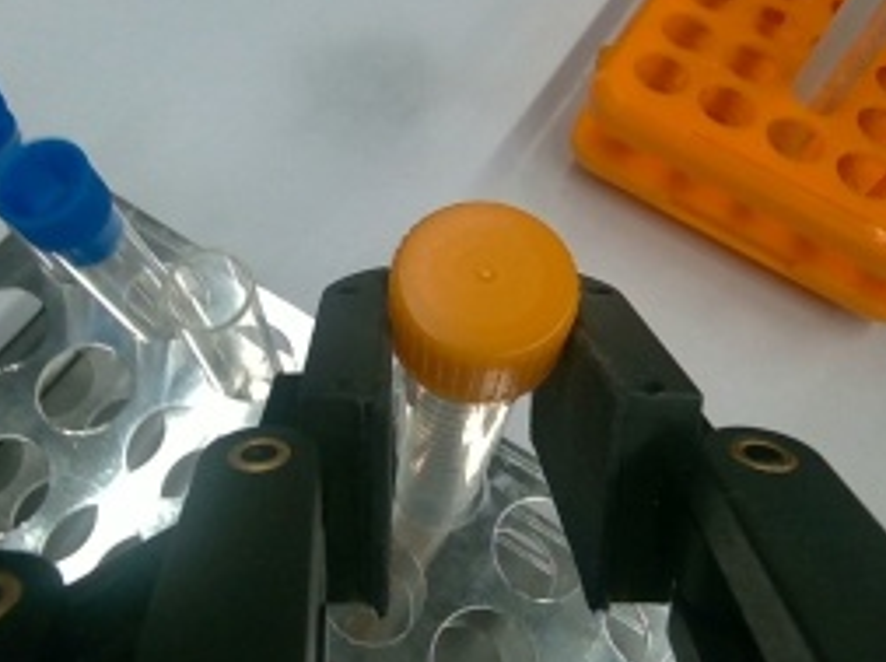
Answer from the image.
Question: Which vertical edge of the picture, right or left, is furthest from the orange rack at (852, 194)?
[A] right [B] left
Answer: [B] left

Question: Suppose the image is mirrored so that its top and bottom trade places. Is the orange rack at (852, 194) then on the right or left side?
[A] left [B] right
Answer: [B] right

